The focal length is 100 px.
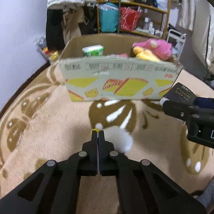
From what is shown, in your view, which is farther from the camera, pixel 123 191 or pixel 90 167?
pixel 90 167

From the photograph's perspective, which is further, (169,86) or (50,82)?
(50,82)

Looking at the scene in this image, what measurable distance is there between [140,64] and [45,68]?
4.114 feet

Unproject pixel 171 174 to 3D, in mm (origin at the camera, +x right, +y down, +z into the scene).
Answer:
(137, 136, 143)

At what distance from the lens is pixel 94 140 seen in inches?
3.73

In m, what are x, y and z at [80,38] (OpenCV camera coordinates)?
(-0.066, -0.184, 0.220)

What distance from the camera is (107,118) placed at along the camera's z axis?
0.211m

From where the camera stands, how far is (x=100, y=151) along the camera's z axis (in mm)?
80

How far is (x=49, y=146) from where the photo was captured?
0.541ft

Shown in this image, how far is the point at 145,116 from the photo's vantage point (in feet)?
0.722

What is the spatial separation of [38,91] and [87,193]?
11.79 inches

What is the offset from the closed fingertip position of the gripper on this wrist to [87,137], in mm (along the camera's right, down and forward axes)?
(-24, 22, 55)

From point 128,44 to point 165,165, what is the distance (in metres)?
0.313

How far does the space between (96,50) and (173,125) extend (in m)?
0.265

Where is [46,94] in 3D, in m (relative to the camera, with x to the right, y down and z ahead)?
(-0.172, -0.036, 0.255)

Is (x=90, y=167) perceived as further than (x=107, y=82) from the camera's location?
No

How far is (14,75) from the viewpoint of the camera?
647 mm

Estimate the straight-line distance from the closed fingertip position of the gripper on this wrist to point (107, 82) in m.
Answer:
0.099

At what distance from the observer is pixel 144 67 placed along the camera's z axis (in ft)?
0.521

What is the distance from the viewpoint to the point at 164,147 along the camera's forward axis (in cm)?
17.8

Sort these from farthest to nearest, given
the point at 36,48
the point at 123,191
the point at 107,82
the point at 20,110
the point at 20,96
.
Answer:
the point at 36,48 → the point at 20,96 → the point at 20,110 → the point at 107,82 → the point at 123,191

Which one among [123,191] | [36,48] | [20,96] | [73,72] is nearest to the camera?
[123,191]

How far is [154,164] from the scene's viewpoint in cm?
15.9

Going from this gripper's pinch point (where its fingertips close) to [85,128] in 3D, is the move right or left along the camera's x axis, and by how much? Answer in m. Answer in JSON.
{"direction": "left", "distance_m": 0.030}

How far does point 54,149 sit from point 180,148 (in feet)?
0.895

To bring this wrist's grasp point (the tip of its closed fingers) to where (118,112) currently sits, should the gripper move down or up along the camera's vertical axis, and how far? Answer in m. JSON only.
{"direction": "up", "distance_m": 0.023}

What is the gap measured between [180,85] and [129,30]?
964 mm
